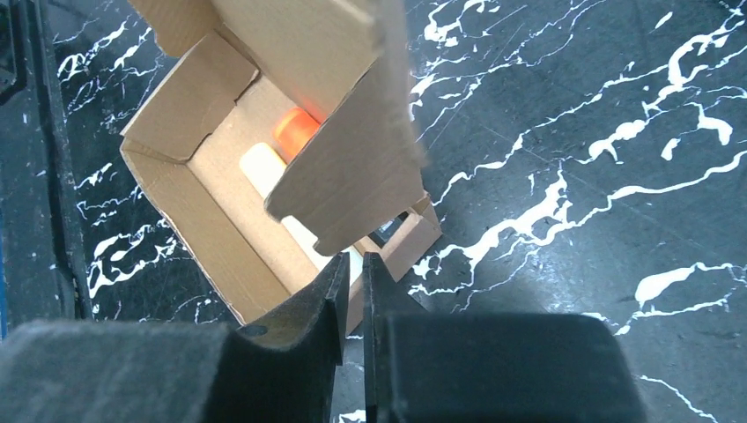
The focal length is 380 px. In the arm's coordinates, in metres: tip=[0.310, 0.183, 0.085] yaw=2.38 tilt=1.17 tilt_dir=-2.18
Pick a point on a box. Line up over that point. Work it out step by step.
Box: pixel (226, 83)
Spot straight below the gripper: (399, 278)
Gap right in the picture ≈ -0.110 m
Gap up in the picture ≈ 0.133 m
Picture right, in the arm's axes = (cos(yaw), sin(yaw)) = (cos(2.38), sin(2.38)) = (-0.724, 0.690)
Picture up, in the arm's axes = (-sin(yaw), cos(yaw)) = (-0.690, -0.724)
Move = gap right × picture right + gap up × picture up = -0.110 × (-0.724, 0.690) + 0.133 × (-0.690, -0.724) = (-0.012, -0.172) m
Goal = tip + move = (0.310, 0.183) + (-0.012, -0.172) = (0.298, 0.011) m
Distance to move = √((-0.012)² + (-0.172)²) = 0.172 m
Lined up before moving (within 0.02 m)? 0.172 ≥ 0.02, so no
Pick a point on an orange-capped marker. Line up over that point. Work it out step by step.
Orange-capped marker: pixel (297, 128)
Spot straight below the gripper: (399, 278)
Gap right in the picture ≈ -0.056 m
Gap up in the picture ≈ 0.090 m
Picture right, in the arm's axes = (cos(yaw), sin(yaw)) = (cos(2.38), sin(2.38)) = (-0.724, 0.690)
Picture up, in the arm's axes = (-sin(yaw), cos(yaw)) = (-0.690, -0.724)
Move = gap right × picture right + gap up × picture up = -0.056 × (-0.724, 0.690) + 0.090 × (-0.690, -0.724) = (-0.022, -0.104) m
Goal = tip + move = (0.310, 0.183) + (-0.022, -0.104) = (0.288, 0.079) m
Distance to move = √((-0.022)² + (-0.104)²) = 0.106 m
Lined up before moving (within 0.02 m)? 0.106 ≥ 0.02, so no
